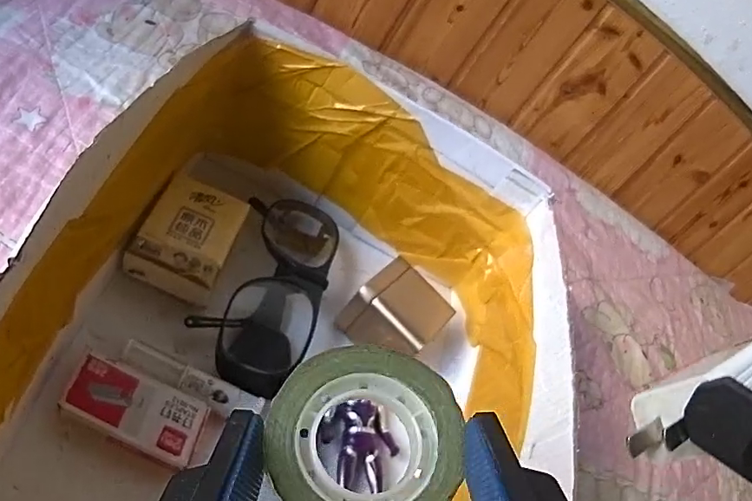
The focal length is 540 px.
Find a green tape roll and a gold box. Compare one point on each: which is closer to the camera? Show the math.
Green tape roll: at (429, 497), depth ≈ 11.8 cm
Gold box: at (395, 307), depth ≈ 31.1 cm
Depths: 11.8 < 31.1
Closer to the camera: green tape roll
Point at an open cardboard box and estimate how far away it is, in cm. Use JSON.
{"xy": [546, 276], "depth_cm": 28.9}
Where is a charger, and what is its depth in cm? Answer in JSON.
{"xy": [663, 415], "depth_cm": 11.7}
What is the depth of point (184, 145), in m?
0.311
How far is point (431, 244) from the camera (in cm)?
38.1
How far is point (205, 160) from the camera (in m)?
0.352
